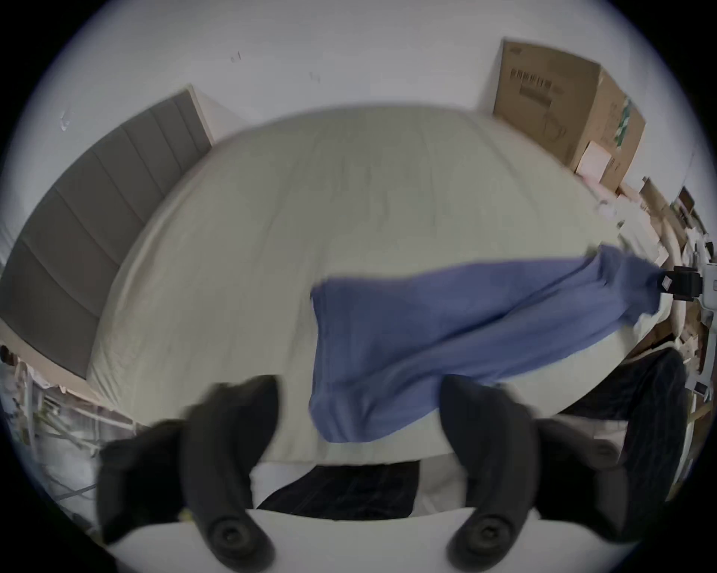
Q: Camera-wise, pixel (x=296, y=457) or pixel (x=227, y=335), which is closer?
A: pixel (x=296, y=457)
Q: Depth check: which is nearer the camera, pixel (x=281, y=166) or pixel (x=381, y=443)?
A: pixel (x=381, y=443)
Q: Find the distance between pixel (x=296, y=457) and pixel (x=289, y=427). Report lengths in centimetres.
A: 3.2 centimeters
Q: How far off is pixel (x=341, y=194) from pixel (x=419, y=415) (centimetres)?
A: 35.6 centimeters
